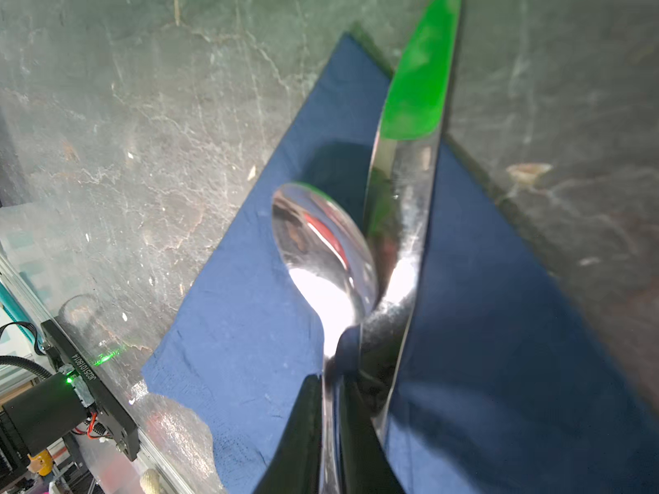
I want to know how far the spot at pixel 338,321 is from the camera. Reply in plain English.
The camera sees the spot at pixel 338,321 at a depth of 80 millimeters.
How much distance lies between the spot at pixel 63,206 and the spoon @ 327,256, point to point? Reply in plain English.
Measured point to point, the spot at pixel 63,206 and the spoon @ 327,256 are 238 millimeters apart.
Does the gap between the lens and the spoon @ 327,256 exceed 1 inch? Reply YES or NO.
YES.
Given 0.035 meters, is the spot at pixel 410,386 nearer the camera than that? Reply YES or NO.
NO.
